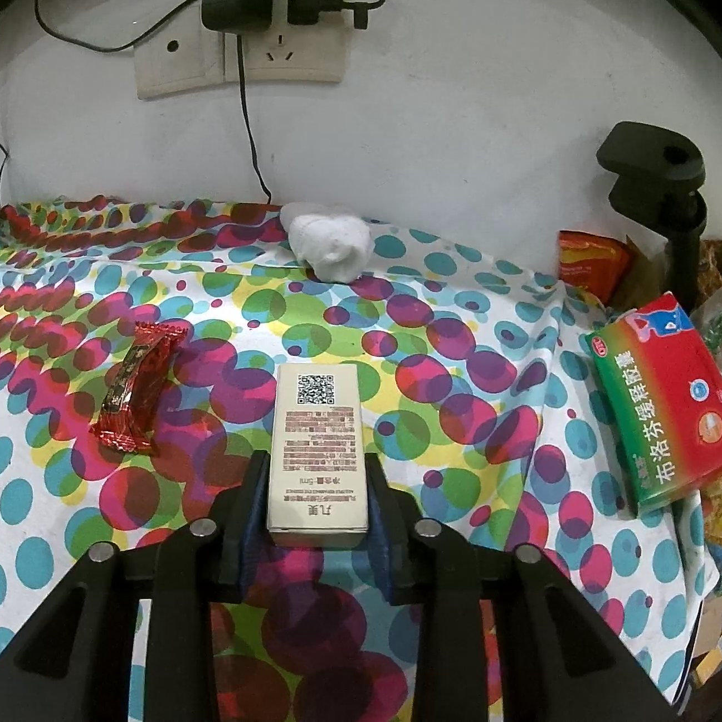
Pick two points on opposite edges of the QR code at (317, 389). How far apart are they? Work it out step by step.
True size: about 1.3 cm
Endpoints: (297, 389), (333, 389)
Apparent size = 333 - 297 = 36 px
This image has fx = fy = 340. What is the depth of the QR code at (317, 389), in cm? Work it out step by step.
Depth = focal length * true size / apparent size = 340 * 1.3 / 36 = 12.3 cm
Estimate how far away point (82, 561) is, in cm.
5.7
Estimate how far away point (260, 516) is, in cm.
9.0
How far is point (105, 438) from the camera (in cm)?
12.6
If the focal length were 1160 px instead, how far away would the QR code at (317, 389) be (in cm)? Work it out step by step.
Depth = focal length * true size / apparent size = 1160 * 1.3 / 36 = 41.9 cm
